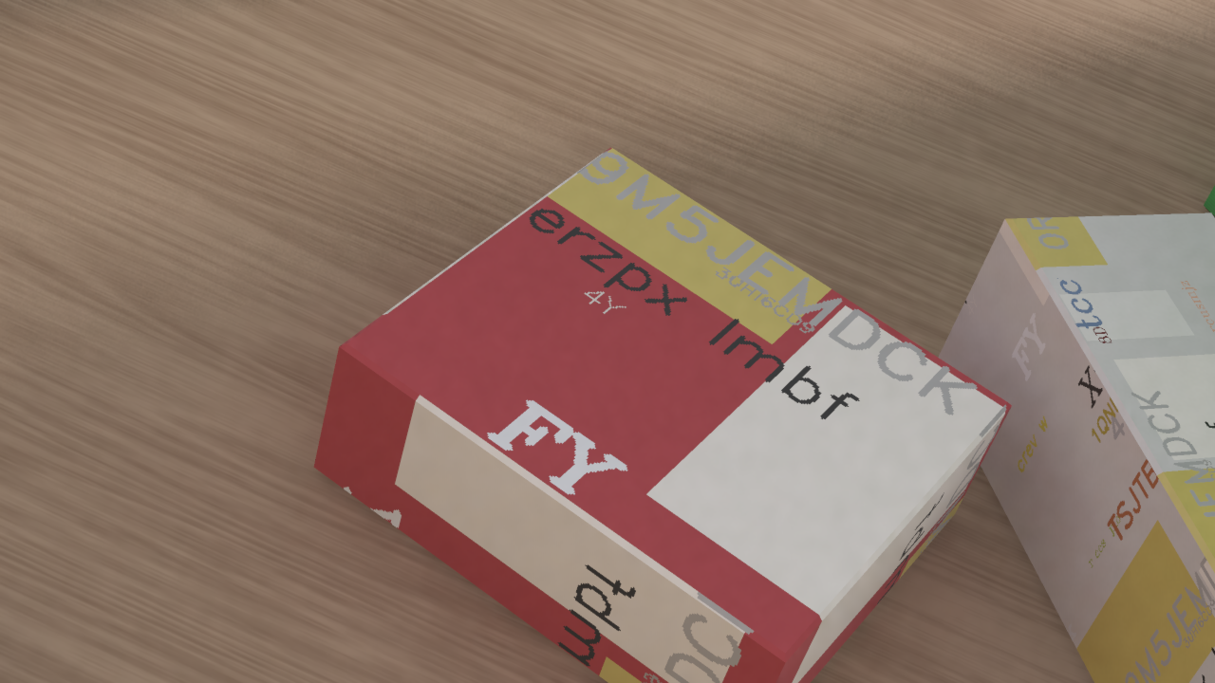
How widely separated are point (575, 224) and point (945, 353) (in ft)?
0.259

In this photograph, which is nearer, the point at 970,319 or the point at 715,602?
the point at 715,602

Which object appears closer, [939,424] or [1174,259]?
[939,424]

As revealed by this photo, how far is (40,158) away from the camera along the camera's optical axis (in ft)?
1.274

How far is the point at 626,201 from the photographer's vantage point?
37.1 centimetres

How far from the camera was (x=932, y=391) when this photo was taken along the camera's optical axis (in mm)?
355

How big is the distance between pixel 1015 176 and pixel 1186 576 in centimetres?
14.1

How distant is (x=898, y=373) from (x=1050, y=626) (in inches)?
2.03

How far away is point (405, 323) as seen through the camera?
0.337 metres

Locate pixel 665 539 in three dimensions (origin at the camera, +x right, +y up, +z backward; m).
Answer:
(0.009, -0.029, -0.318)

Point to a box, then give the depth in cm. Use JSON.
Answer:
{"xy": [655, 436], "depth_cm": 33.3}

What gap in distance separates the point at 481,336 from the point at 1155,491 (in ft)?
0.357

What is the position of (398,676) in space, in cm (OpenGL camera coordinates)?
(-3.2, -5.1, -32.6)

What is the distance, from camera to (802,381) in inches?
13.75

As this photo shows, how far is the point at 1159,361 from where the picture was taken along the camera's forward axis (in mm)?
357

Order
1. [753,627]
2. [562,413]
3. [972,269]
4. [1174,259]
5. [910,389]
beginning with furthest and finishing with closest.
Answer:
[972,269]
[1174,259]
[910,389]
[562,413]
[753,627]

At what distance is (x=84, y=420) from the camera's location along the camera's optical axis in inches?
13.68

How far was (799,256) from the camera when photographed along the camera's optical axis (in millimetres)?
419
